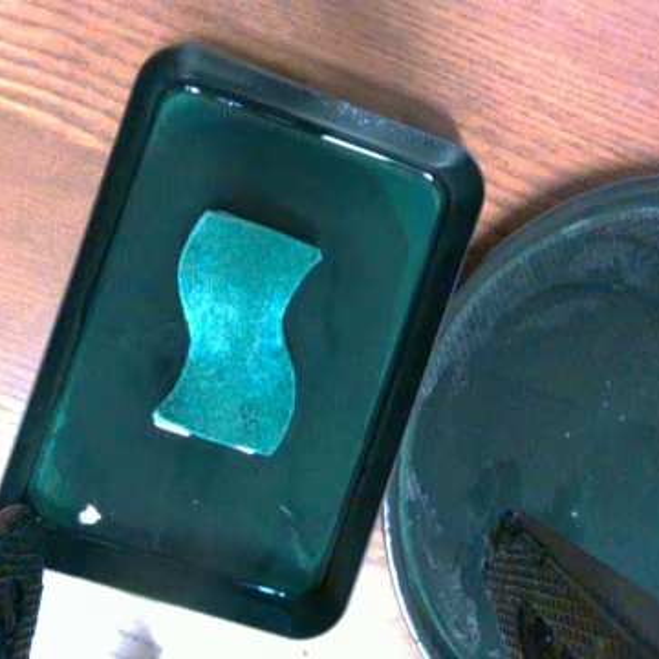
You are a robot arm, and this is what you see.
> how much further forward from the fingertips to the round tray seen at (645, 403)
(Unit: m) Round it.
0.23 m
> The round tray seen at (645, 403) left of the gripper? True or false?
false
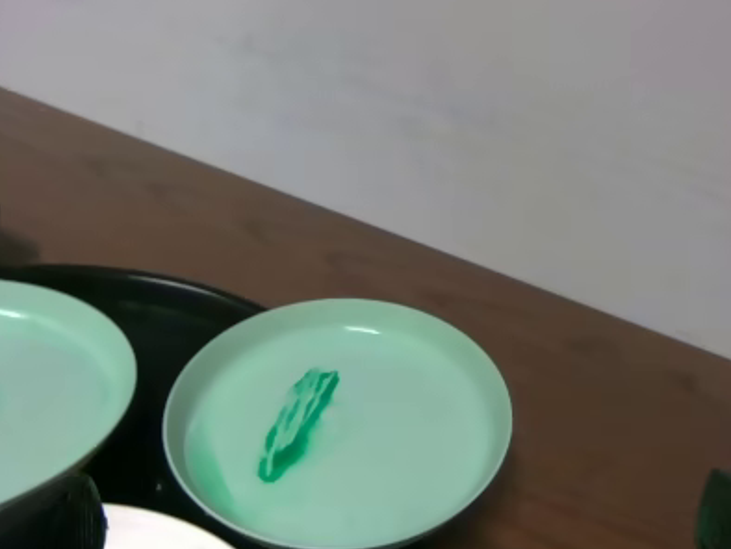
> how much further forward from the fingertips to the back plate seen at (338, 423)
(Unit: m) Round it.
0.21 m
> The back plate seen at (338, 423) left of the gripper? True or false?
true
